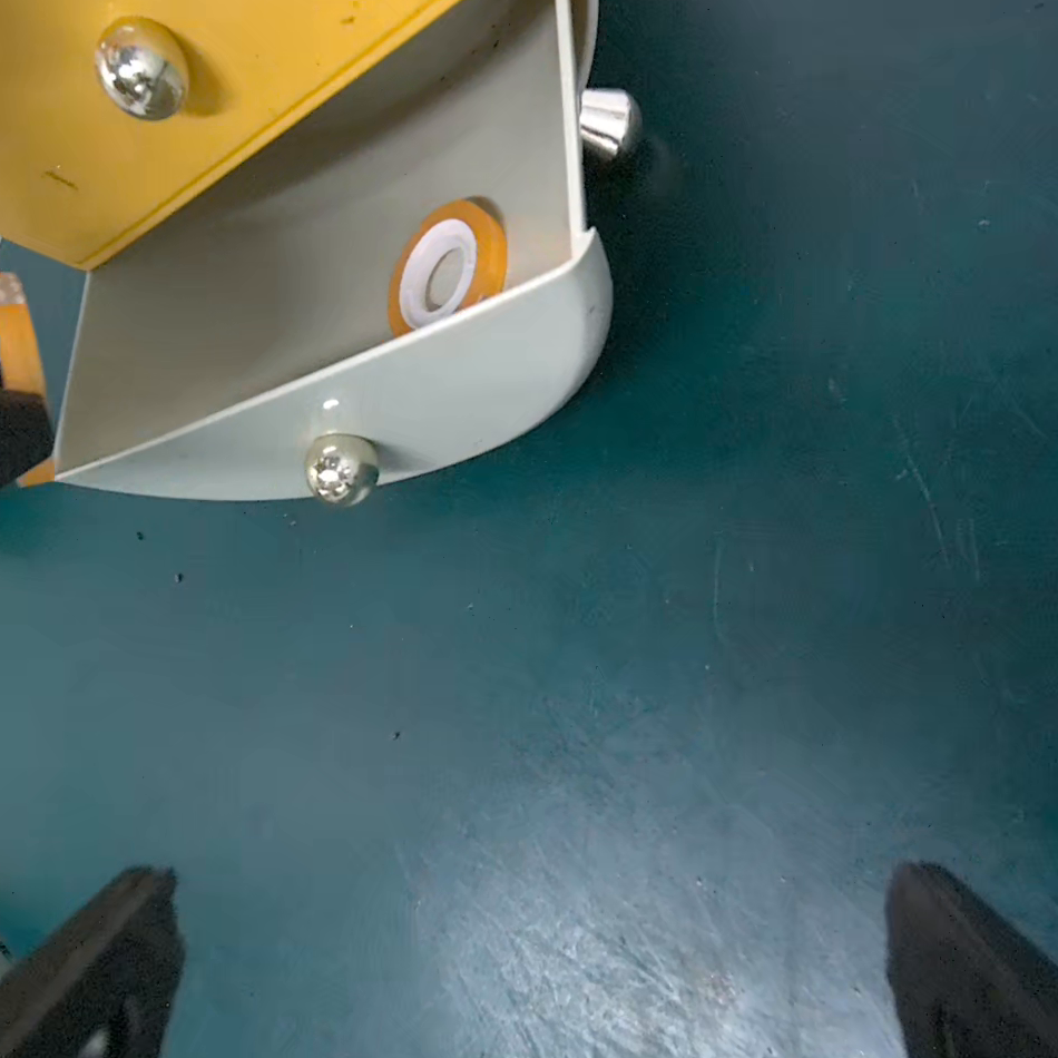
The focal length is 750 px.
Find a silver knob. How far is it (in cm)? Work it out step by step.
Pixel: (146, 75)
Endpoints: (102, 82), (185, 56)
Size in the image = √((185 - 102)² + (82 - 56)²) = 87 px
Real size ≈ 2.3 cm
Distance from the camera = focal length · real size / size in the image = 750 · 2.3 / 87 = 19.8 cm
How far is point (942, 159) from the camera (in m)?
0.218
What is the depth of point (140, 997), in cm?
8.8
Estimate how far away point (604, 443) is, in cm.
25.7
